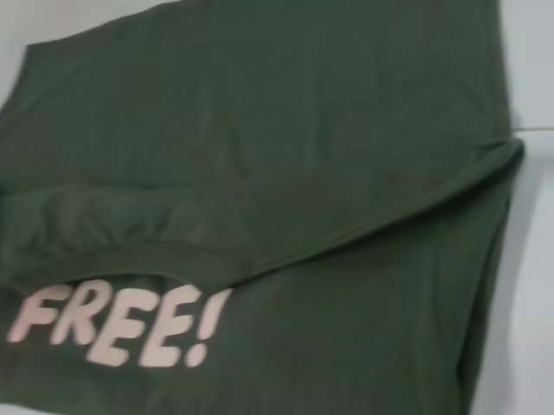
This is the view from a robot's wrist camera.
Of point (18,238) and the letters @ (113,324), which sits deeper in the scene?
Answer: Point (18,238).
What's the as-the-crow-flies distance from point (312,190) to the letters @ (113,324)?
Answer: 160 mm.
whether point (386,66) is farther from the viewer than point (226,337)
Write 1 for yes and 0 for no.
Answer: 1
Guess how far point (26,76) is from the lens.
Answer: 609 mm.
